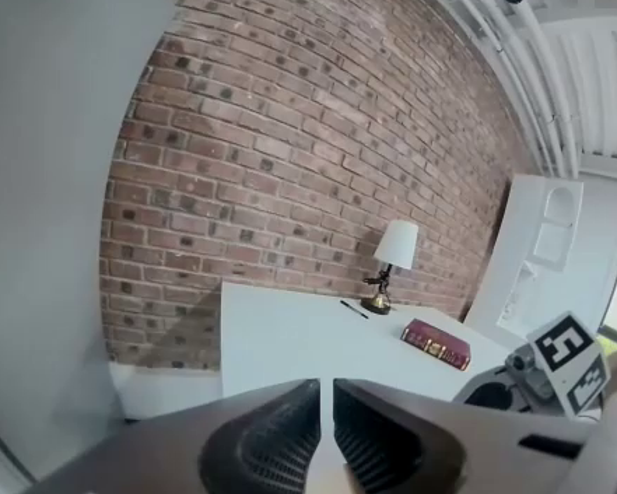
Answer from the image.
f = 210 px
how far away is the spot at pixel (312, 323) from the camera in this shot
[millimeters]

567 mm

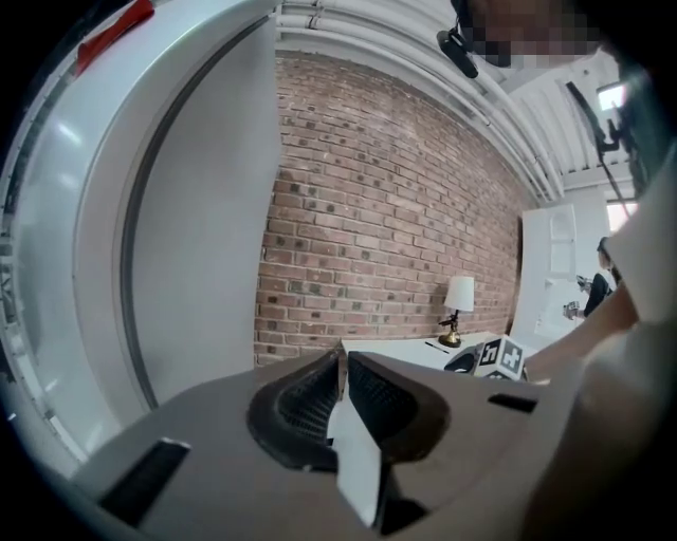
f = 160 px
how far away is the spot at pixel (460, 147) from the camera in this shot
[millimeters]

830 mm

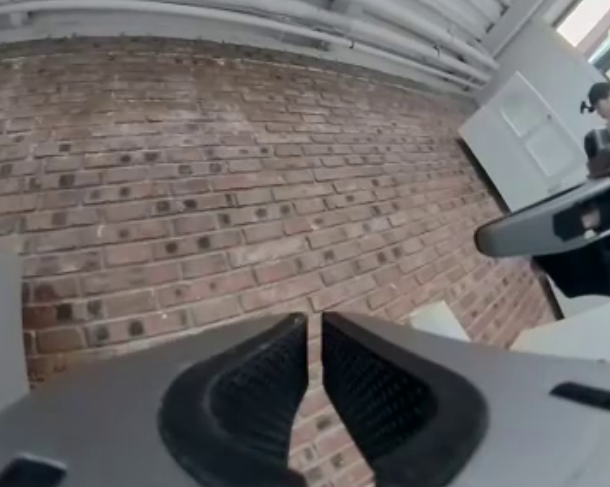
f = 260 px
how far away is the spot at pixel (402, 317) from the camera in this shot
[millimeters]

829 mm

